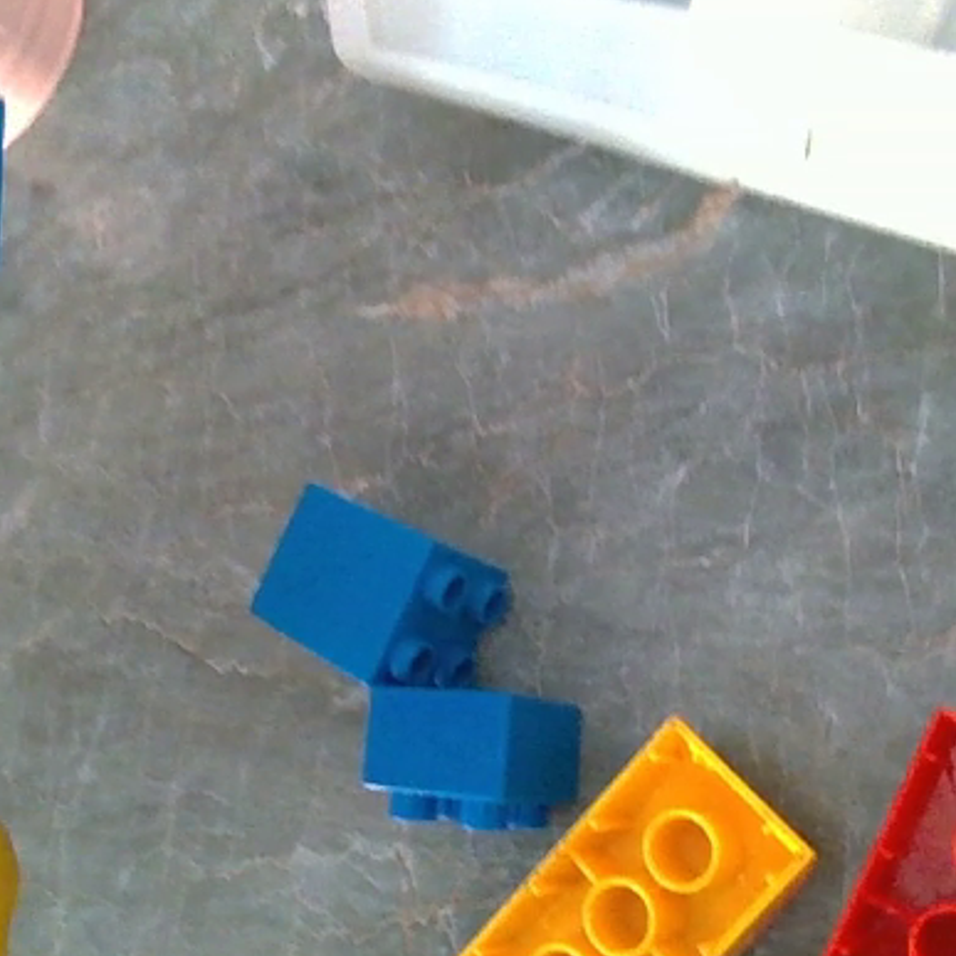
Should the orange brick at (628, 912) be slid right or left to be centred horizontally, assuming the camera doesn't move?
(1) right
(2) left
2
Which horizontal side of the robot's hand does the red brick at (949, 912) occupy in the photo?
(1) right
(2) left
1
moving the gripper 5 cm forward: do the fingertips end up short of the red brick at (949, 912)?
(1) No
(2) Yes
1
